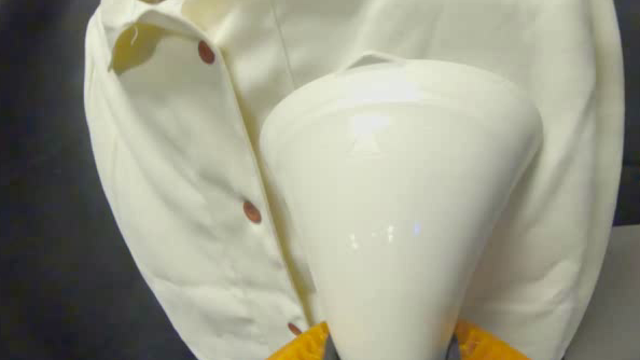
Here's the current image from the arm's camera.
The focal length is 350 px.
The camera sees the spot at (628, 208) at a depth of 0.432 m.
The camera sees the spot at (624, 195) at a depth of 0.427 m.
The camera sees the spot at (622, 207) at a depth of 0.438 m.
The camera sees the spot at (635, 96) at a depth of 0.344 m.
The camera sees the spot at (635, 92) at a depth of 0.341 m.
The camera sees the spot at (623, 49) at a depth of 0.319 m.
